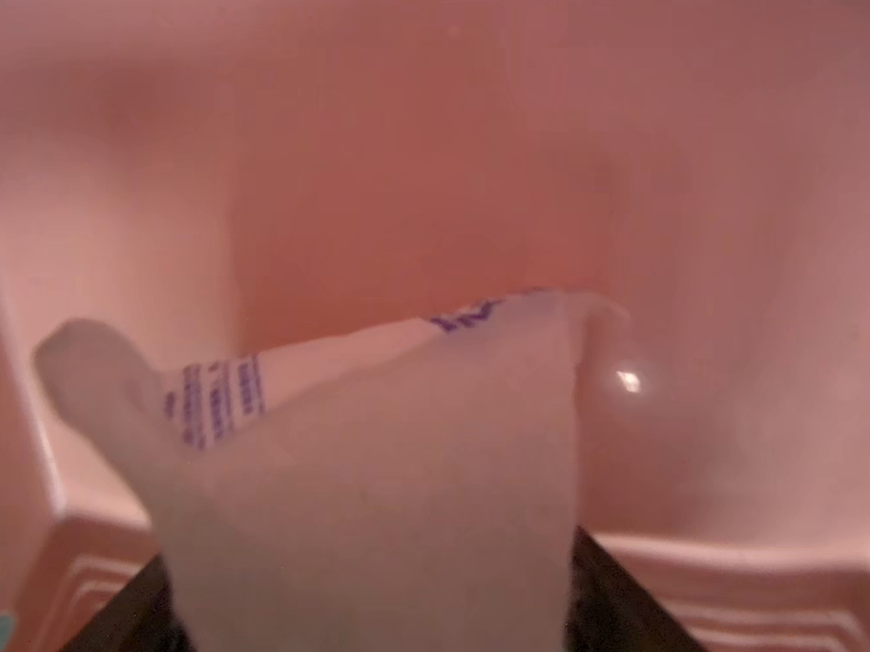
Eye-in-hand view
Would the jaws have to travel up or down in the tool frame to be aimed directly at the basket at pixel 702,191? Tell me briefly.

Move up.

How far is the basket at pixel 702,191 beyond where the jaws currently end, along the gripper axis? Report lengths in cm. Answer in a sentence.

The approach-axis offset between the TCP and the basket at pixel 702,191 is 1.1 cm.

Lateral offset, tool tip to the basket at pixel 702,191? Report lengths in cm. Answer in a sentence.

The left/right displacement of the basket at pixel 702,191 relative to the tool tip is 5.4 cm to the right.

